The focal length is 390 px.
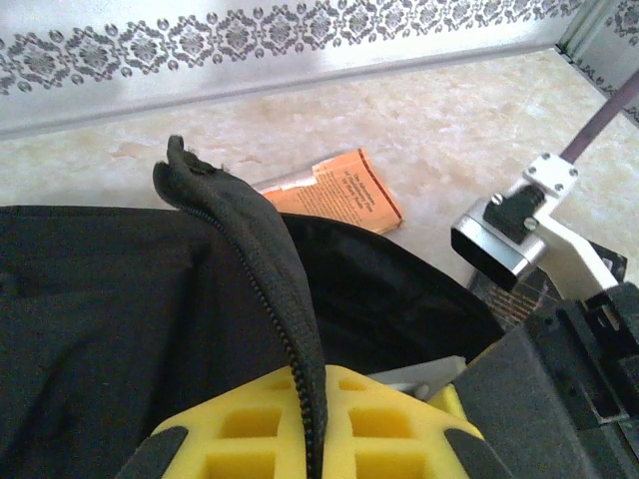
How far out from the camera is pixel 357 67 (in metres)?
0.627

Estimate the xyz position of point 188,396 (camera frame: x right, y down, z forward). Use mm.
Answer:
(-101, 124, 316)

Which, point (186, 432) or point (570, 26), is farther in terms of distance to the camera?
point (570, 26)

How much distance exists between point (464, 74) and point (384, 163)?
26.0 centimetres

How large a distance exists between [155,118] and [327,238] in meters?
0.332

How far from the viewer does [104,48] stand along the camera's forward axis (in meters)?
0.472

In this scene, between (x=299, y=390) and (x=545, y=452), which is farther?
(x=545, y=452)

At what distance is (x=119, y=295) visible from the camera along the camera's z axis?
0.349 metres

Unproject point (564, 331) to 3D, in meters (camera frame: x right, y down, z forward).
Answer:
(0.096, 0.034, 0.148)

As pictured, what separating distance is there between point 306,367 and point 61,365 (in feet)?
1.057

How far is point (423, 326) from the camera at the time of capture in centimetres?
33.8

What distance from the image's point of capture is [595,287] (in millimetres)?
165

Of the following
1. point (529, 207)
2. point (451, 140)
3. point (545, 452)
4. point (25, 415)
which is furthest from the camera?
point (451, 140)

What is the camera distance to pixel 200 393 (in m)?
0.317

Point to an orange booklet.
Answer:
[334,190]

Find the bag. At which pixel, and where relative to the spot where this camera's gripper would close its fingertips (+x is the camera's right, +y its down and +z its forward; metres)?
(120, 319), offset (-0.168, 0.033, 0.245)

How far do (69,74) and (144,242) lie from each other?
0.273 m

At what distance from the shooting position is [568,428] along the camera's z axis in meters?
0.132

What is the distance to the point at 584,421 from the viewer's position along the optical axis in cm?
13.5
